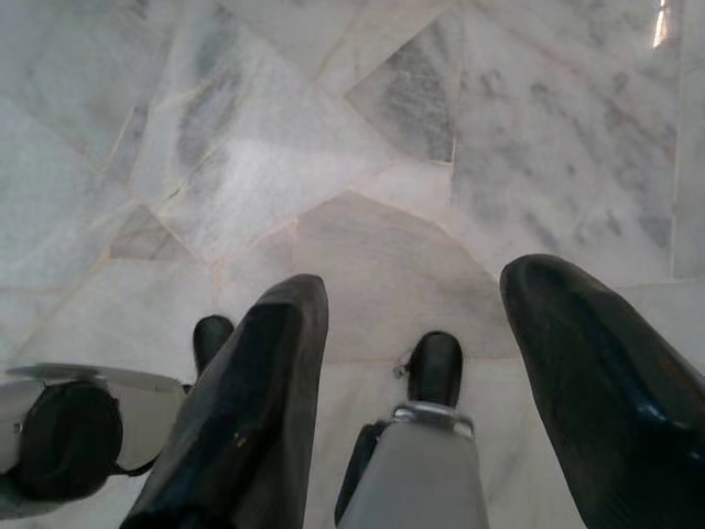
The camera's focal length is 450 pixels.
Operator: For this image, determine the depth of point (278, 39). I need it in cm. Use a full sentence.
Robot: The camera is separated from point (278, 39) by 67.7 cm.
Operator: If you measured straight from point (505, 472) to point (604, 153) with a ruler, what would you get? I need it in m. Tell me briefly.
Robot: Straight-line distance, point (505, 472) to point (604, 153): 0.472 m.
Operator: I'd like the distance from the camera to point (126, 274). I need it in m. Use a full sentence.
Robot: Point (126, 274) sits 0.678 m from the camera.
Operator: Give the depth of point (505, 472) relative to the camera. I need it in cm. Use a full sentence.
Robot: The camera is separated from point (505, 472) by 61.6 cm.
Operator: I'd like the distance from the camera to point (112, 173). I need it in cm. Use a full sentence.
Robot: Point (112, 173) is at a depth of 68.7 cm.
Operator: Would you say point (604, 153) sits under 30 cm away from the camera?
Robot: no
